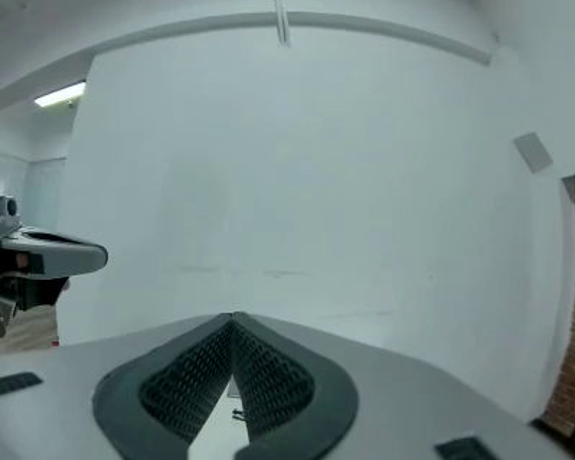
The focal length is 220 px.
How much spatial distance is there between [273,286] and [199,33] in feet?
3.82

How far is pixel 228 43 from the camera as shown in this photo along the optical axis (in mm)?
741

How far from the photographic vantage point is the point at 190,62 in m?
0.72

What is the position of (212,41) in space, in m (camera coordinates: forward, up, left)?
(0.733, 0.860, 0.297)

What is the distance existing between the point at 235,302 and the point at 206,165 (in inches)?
19.78

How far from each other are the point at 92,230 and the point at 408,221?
1.25m

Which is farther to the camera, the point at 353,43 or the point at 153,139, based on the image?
the point at 353,43

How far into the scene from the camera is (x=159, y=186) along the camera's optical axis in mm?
703

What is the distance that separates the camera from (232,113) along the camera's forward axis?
0.74m

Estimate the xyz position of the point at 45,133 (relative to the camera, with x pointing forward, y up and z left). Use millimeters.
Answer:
(2106, 1662, 4209)

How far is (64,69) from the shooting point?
665 millimetres

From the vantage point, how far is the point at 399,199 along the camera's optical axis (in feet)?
2.62

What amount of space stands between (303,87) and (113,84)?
89.8 centimetres

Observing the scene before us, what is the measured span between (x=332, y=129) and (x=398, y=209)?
38.3 cm

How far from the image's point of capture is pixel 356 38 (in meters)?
0.81

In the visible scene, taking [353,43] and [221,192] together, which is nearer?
[221,192]

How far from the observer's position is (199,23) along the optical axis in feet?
2.28

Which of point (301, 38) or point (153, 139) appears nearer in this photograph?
point (153, 139)

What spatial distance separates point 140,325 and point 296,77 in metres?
1.17

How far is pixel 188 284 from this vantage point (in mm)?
712

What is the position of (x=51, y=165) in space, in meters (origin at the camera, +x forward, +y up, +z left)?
(2.327, 1.086, 4.151)
